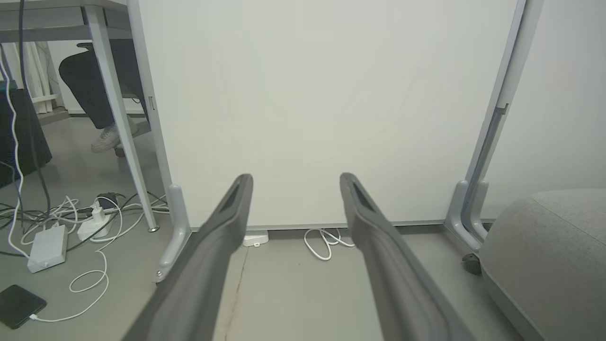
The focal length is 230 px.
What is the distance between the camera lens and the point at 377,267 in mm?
69

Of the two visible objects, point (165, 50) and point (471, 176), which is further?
point (471, 176)

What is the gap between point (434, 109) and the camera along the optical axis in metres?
0.672

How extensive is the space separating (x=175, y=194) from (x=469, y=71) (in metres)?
0.941

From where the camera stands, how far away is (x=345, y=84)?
0.628 meters

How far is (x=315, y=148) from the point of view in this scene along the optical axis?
2.288 ft

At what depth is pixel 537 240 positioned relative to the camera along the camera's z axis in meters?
0.455

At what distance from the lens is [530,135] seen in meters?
0.724

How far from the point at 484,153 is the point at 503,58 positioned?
0.946 ft

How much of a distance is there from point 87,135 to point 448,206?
9.377 feet

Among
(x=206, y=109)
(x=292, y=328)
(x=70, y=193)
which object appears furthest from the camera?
(x=70, y=193)

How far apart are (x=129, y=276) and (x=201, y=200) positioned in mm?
315

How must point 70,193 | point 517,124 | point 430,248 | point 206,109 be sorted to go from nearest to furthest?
point 206,109 < point 517,124 < point 430,248 < point 70,193

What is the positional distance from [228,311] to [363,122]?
0.635 meters

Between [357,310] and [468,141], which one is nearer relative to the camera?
[357,310]

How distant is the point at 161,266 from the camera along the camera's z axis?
641 mm

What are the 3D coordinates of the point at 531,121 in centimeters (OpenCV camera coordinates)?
(72.6, -13.2, 70.4)

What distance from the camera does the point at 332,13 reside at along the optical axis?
1.828 feet

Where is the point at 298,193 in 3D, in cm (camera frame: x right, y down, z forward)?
(-1.3, 9.9, 75.7)

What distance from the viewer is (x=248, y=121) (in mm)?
651

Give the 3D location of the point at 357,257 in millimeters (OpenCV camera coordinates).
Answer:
(184, 318, 776)

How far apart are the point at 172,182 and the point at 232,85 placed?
360 millimetres

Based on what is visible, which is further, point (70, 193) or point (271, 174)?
point (70, 193)
